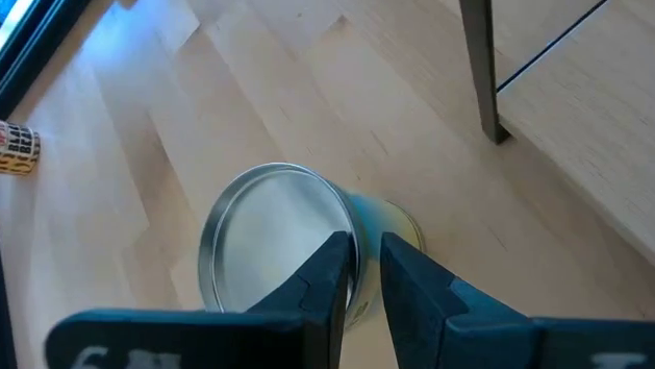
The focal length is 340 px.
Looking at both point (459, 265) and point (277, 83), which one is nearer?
point (459, 265)

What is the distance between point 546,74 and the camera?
12.2cm

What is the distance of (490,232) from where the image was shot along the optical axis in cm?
16.5

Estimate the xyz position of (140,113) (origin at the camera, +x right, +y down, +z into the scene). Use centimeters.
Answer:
(-16.3, -6.2, 29.4)

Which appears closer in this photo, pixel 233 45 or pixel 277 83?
pixel 277 83

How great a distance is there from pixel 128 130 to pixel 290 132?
17.0 centimetres

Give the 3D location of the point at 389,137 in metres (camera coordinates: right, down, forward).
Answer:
(0.036, -0.027, 0.193)

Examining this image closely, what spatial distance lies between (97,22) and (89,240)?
0.218 meters

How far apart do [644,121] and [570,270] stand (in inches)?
2.85

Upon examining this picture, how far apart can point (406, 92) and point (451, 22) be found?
4.4cm

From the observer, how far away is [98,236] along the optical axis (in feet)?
0.991

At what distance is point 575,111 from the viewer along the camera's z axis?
4.60 inches

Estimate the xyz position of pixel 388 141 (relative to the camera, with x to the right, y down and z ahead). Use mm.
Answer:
(35, -25, 193)

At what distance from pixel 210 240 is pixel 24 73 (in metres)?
0.430

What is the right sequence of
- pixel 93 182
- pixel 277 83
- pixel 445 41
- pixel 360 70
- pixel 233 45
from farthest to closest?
1. pixel 93 182
2. pixel 233 45
3. pixel 277 83
4. pixel 360 70
5. pixel 445 41

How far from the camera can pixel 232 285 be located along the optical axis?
13.1 centimetres

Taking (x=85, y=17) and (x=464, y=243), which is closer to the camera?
(x=464, y=243)

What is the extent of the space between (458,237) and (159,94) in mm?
260

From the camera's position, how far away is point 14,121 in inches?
15.72

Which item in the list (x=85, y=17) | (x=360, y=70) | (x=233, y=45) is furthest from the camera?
(x=85, y=17)

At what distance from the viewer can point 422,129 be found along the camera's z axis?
0.185 m

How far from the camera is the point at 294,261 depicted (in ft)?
0.400

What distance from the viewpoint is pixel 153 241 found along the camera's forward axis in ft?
0.887
